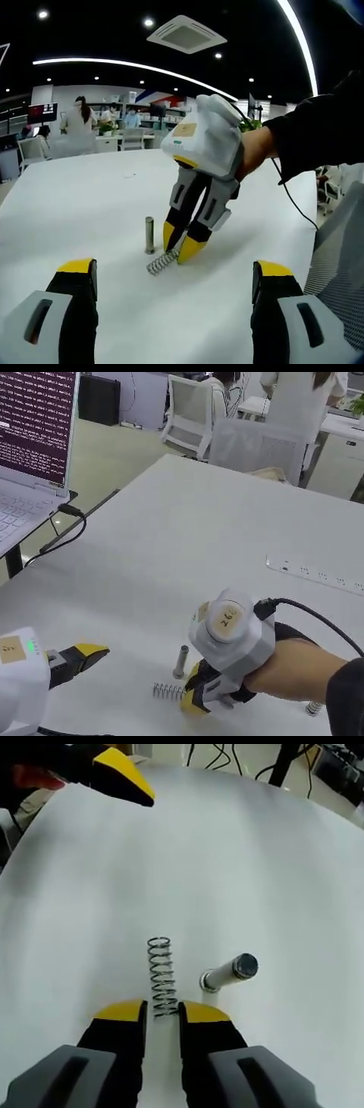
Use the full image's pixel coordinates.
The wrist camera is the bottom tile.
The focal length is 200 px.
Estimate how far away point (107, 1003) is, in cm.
12.5
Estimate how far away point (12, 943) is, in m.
0.139
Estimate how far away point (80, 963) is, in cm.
13.7
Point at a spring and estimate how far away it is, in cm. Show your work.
Location: (159, 965)
Opposite edges: (149, 978), (173, 975)
Apparent size = √((173 − 149)² + (978 − 975)²) = 24 px
True size ≈ 1.6 cm
Depth = focal length × true size / apparent size = 200 × 1.6 / 24 = 13.3 cm
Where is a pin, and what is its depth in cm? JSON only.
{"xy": [229, 971], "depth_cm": 9.0}
